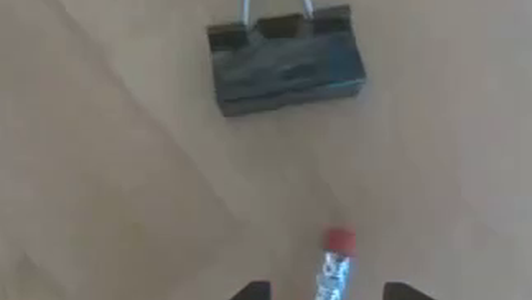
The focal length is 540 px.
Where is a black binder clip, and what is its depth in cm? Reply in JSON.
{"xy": [287, 65], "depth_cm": 12.4}
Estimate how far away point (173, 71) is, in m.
0.13
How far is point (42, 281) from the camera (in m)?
0.14
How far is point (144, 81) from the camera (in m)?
0.13
